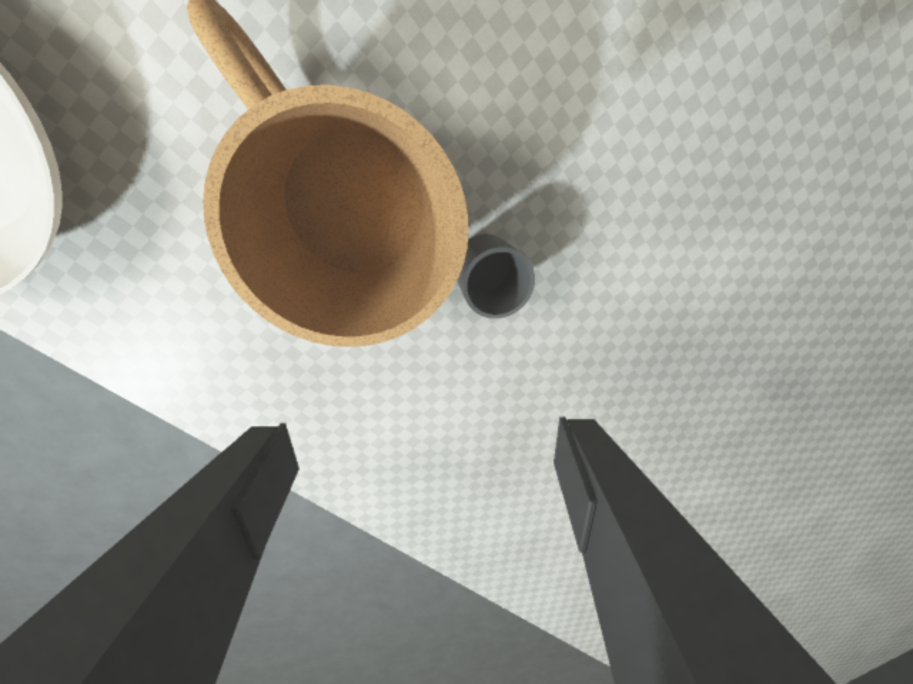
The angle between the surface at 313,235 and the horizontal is 0 degrees.
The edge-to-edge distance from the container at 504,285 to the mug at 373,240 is 14 mm.
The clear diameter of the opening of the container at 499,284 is 34 mm.
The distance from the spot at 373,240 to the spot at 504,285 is 81 mm.
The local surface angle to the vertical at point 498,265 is 90 degrees.
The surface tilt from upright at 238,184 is 2 degrees.
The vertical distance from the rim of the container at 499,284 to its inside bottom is 35 mm.
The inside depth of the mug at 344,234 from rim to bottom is 72 mm.
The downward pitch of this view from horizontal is 62 degrees.
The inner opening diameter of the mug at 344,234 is 84 mm.
